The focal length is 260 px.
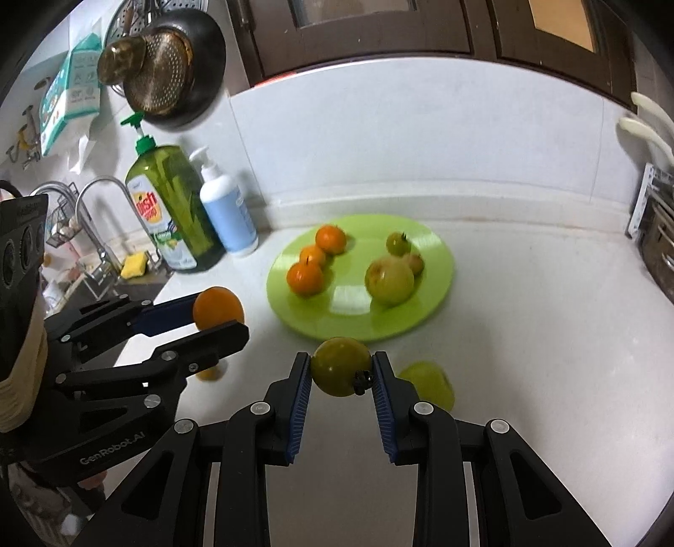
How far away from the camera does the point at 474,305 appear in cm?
24.9

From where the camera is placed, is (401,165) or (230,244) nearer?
(401,165)

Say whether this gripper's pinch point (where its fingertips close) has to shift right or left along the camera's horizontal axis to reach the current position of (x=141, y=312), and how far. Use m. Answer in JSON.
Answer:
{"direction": "left", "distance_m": 0.120}

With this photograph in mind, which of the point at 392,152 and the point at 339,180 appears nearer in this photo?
the point at 392,152

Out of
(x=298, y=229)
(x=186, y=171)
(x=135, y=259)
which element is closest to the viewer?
(x=186, y=171)

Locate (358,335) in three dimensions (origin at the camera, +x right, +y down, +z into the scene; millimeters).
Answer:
(17, 42, 235)

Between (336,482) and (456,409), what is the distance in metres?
0.111

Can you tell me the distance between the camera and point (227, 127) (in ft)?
1.067

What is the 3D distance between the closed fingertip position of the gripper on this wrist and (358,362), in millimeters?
23

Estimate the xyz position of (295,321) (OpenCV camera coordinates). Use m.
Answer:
(-0.046, 0.032, 0.260)

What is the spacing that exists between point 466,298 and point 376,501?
0.708ft

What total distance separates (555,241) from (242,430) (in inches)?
17.31

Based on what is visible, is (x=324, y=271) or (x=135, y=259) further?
(x=135, y=259)

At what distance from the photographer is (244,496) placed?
42 millimetres

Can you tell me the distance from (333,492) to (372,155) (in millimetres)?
395

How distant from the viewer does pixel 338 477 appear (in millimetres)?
160

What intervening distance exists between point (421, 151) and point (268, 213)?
0.267 meters

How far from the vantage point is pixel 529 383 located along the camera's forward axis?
17.5 cm

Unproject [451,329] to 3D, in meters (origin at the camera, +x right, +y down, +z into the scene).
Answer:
(0.109, 0.039, 0.236)

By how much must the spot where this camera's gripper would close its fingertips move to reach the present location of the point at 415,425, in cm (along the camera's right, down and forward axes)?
(2.2, 0.6, -5.8)

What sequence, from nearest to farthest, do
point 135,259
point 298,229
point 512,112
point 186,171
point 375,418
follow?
point 375,418
point 512,112
point 186,171
point 298,229
point 135,259

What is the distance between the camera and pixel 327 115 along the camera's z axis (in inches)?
11.87

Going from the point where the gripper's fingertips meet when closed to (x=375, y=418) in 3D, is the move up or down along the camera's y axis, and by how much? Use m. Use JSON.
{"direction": "down", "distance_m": 0.068}

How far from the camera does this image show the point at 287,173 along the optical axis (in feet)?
1.245

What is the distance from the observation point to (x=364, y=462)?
16.6 centimetres

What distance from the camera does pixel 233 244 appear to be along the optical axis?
1.240 feet

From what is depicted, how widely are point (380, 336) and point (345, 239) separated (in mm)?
151
